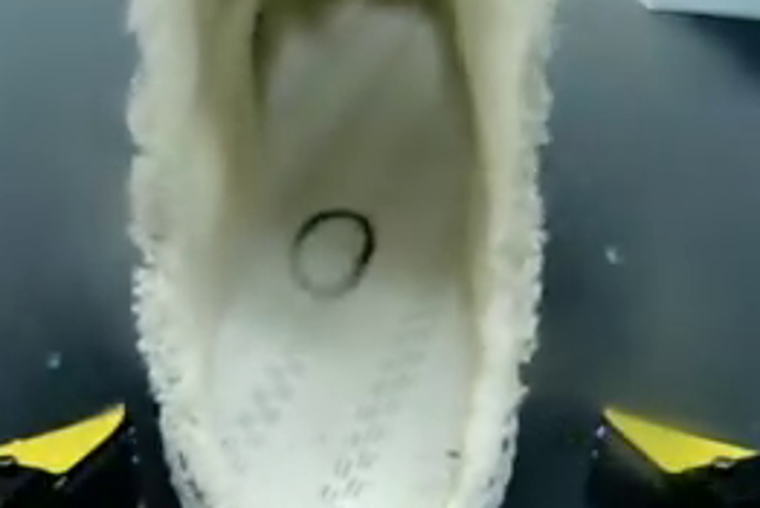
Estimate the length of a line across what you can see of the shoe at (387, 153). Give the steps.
True span ~ 7.7 cm
Edge pixels: (133, 161), (536, 149)
Span in pixels = sqrt((536 - 133)**2 + (161 - 149)**2) = 403 px
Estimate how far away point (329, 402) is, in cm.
13.4
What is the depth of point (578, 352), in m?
0.164
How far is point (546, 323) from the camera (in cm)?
17.0
